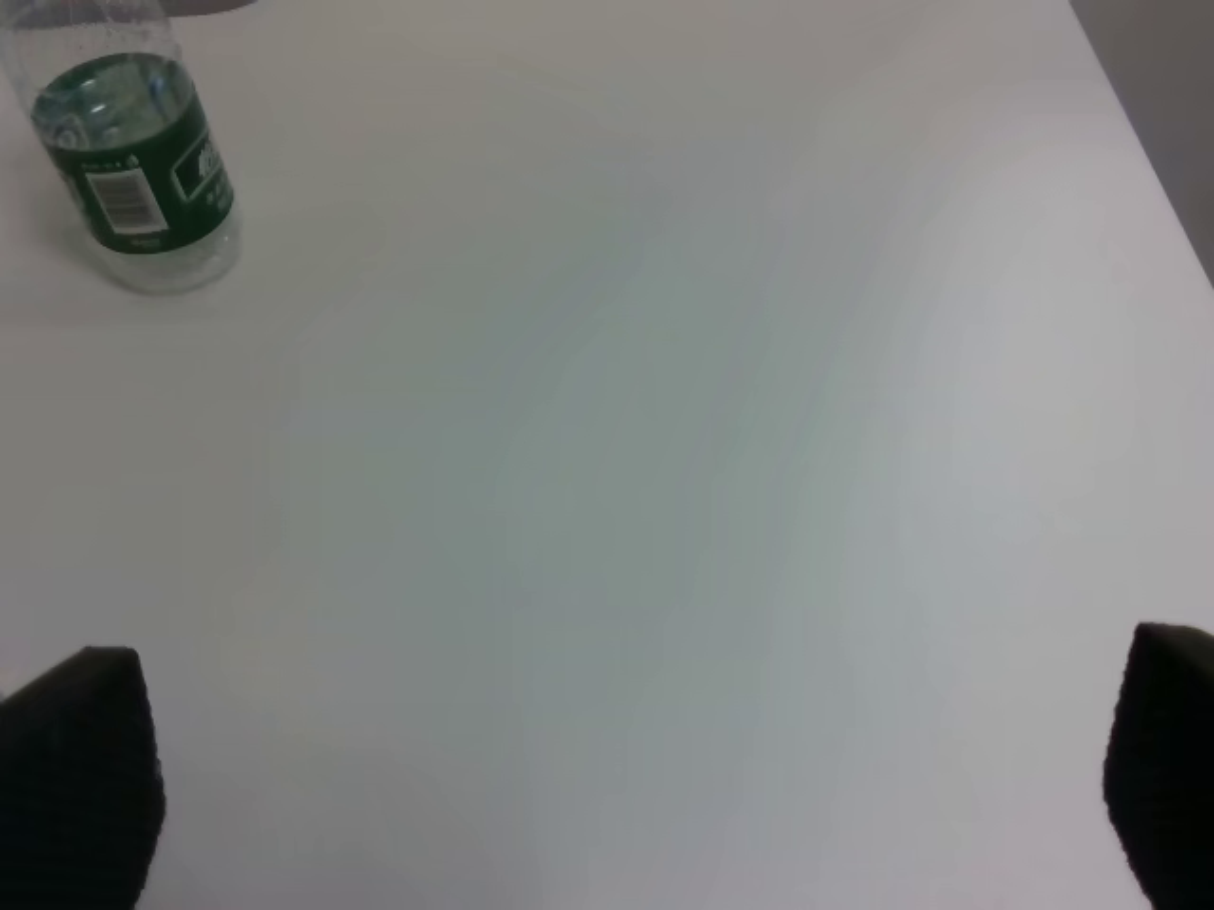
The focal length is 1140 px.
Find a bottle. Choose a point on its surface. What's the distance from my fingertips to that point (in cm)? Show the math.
Where the fingertips would meet: pixel (648, 755), depth: about 12.0 cm
Bottle: pixel (99, 76), depth: about 38.5 cm
Forward = object depth - fingertip depth = 38.5 - 12.0 = 26.5 cm
Right of the fingertips: about -17.3 cm
Down from the fingertips: about -15.9 cm
Straight-line distance = sqrt(forward^2 + right^2 + down^2) = sqrt(26.5^2 + (-17.3)^2 + (-15.9)^2) = 35.4 cm
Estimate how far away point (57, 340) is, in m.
0.44
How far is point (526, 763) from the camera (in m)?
0.33
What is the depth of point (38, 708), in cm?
10.4
